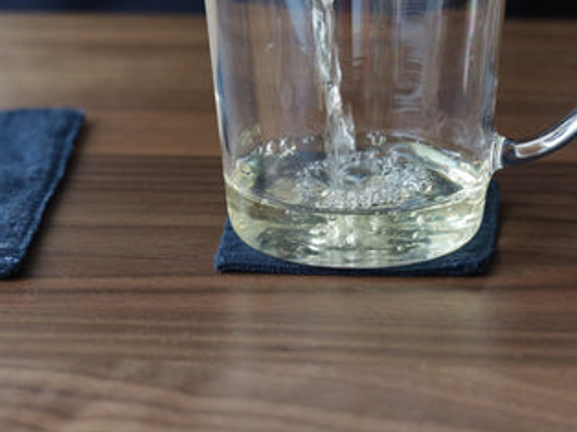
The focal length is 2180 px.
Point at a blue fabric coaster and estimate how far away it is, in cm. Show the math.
Pixel: (434, 267)
Edge pixels: (214, 263), (493, 245)
Apparent span = √((493 − 214)² + (263 − 245)²) = 280 px
Physical span ≈ 7.5 cm
Distance = focal length × physical span / apparent span = 2180 × 7.5 / 280 = 58.4 cm
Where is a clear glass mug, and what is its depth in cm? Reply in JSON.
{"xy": [377, 61], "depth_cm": 57.5}
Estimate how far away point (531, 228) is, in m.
0.609
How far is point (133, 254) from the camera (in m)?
0.595
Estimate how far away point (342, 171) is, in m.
0.592
